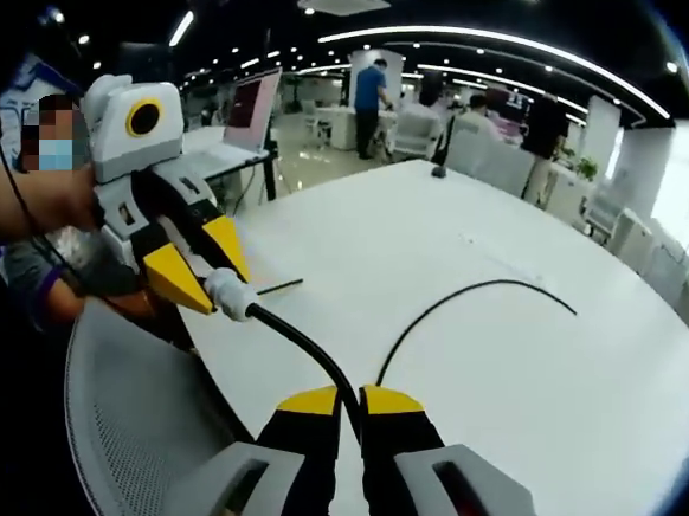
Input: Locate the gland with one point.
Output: (225,292)
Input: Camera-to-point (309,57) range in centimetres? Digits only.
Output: 472.2
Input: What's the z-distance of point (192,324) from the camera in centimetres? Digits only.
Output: 35.0
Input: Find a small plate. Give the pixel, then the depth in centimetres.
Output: not visible
